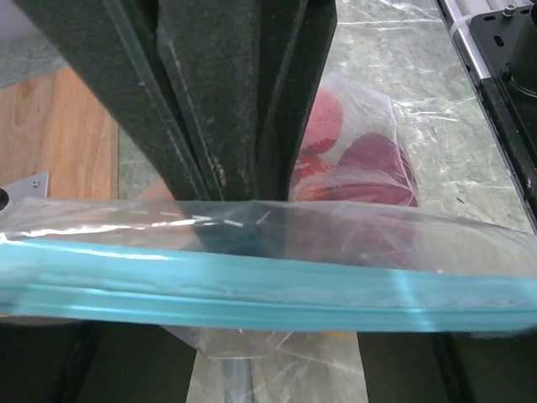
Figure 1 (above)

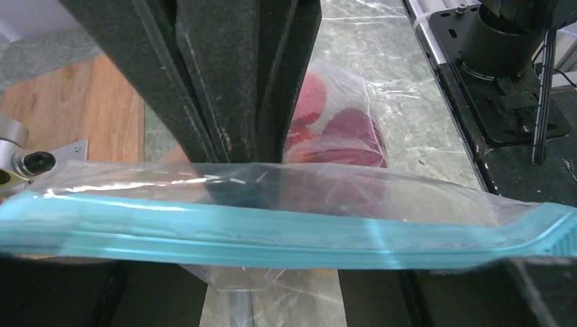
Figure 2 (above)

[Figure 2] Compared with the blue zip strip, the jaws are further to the right in the image.
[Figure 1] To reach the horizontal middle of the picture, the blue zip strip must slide right.
